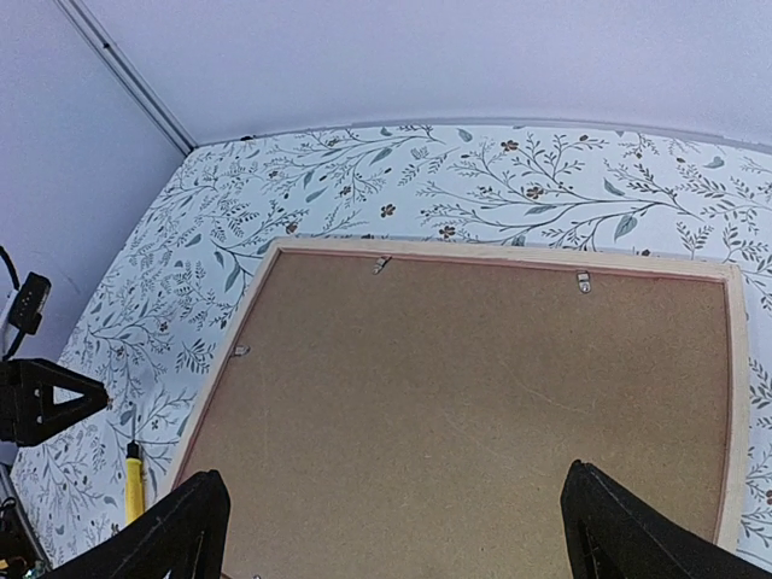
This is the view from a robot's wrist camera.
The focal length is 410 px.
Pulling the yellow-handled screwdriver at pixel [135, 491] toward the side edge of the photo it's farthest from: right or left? Right
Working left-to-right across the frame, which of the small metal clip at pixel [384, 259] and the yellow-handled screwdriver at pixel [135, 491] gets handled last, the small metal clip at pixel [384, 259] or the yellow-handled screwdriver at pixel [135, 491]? The small metal clip
